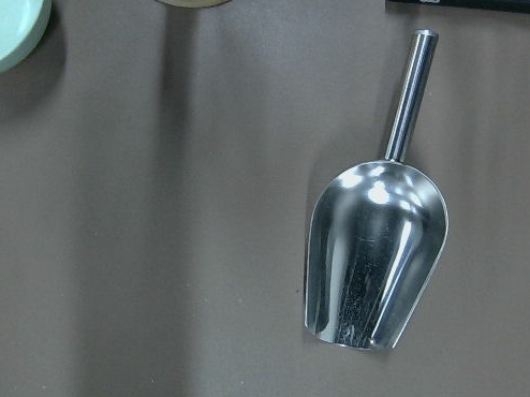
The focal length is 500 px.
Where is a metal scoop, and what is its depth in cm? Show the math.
Location: (379, 218)
Endpoints: (347, 170), (446, 220)
Apparent span = √((446 - 347)² + (220 - 170)²) = 111 px
Real span ≈ 8.0 cm
Depth = focal length · real span / apparent span = 500 · 8.0 / 111 = 36.0 cm
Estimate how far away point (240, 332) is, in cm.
39.2
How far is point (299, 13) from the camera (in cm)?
40.2
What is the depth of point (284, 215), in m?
0.396
